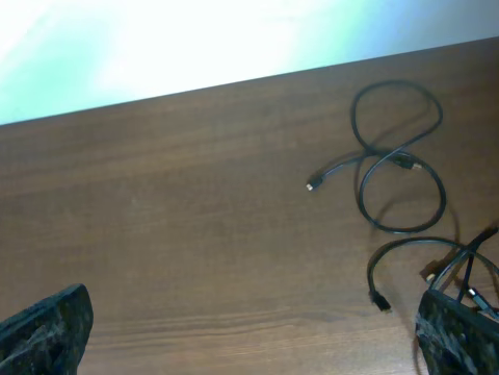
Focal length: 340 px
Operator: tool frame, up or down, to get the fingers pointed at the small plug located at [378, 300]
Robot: For pointing at the small plug located at [378, 300], the required vertical shift in the gripper frame is down.
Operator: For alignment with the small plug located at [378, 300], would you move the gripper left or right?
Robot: The small plug located at [378, 300] is positioned to the gripper's right.
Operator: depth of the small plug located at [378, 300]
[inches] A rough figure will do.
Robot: The small plug located at [378, 300] appears at a camera distance of 19 in.
